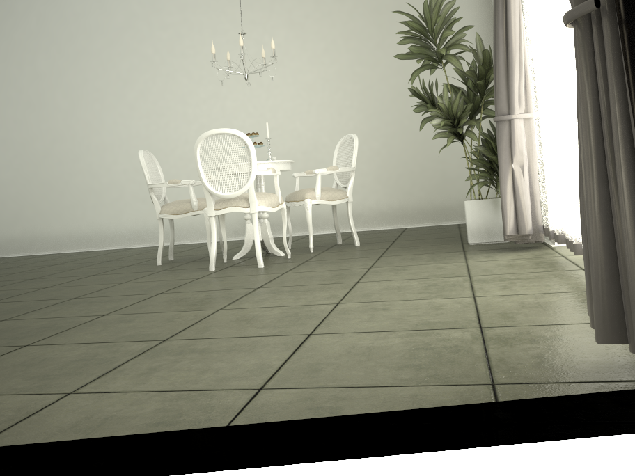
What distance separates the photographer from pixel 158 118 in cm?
812

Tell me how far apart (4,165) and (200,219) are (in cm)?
304

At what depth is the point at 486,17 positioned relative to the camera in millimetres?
7128

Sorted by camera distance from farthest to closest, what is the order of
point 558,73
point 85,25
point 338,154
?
1. point 85,25
2. point 338,154
3. point 558,73

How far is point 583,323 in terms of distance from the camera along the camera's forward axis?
2122 millimetres

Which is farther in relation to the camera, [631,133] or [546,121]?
[546,121]

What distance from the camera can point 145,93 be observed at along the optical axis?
26.7ft

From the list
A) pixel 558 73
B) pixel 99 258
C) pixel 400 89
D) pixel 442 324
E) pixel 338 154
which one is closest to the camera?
pixel 442 324

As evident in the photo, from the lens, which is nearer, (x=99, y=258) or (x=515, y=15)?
(x=515, y=15)

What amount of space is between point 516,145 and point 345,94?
12.3 ft

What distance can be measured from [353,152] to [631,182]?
422 cm

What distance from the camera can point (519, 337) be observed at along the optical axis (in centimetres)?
203

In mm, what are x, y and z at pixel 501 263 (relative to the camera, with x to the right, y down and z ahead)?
(1114, 152, 3745)

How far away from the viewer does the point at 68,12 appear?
8265 mm

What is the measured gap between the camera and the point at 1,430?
5.24ft

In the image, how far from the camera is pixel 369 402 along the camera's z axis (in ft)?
5.09

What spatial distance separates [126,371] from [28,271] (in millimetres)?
4594

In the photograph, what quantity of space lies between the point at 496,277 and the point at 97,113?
21.9ft

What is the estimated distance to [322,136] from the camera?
7679 millimetres

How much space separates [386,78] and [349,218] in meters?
2.54

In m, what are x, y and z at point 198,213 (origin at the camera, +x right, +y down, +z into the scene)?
(-1.05, -0.22, 5.43)

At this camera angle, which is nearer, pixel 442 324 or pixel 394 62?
pixel 442 324

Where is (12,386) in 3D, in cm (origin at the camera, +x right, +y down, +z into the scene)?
(-96, 46, 199)
